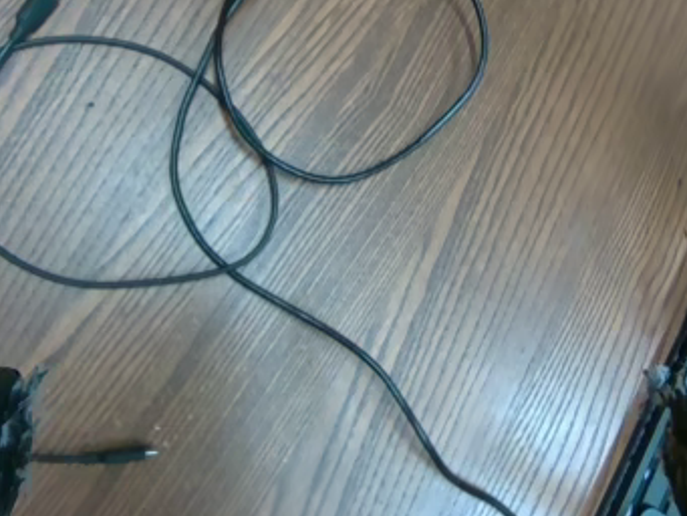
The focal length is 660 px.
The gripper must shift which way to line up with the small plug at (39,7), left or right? left
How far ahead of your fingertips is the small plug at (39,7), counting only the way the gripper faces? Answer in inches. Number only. 13.3
